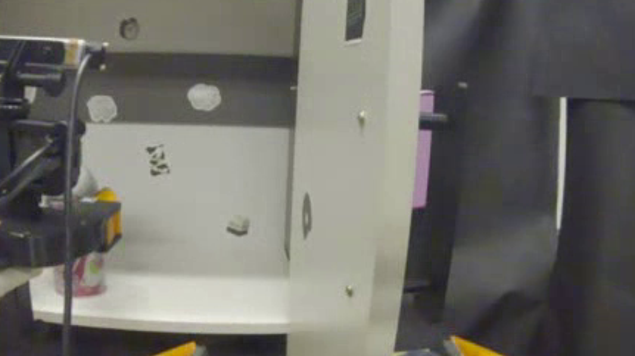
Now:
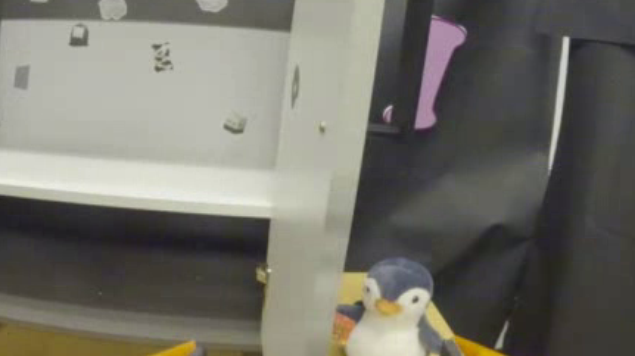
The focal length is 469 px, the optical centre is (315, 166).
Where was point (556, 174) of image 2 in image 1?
[564, 237]
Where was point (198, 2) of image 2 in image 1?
[190, 100]
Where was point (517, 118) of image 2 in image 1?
[521, 185]
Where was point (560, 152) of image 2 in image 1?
[567, 215]
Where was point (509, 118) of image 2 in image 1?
[512, 186]
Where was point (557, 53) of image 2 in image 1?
[555, 115]
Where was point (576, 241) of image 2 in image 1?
[592, 302]
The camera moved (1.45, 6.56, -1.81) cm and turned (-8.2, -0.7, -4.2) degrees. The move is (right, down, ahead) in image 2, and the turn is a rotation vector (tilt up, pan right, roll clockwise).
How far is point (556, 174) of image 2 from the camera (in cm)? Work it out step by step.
Match in image 1: (564, 237)
Lens distortion: too large to triangulate
Depth ≈ 100.0 cm
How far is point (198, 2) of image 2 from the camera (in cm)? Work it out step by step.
Match in image 1: (190, 100)
Lens distortion: too large to triangulate
Depth ≈ 63.8 cm
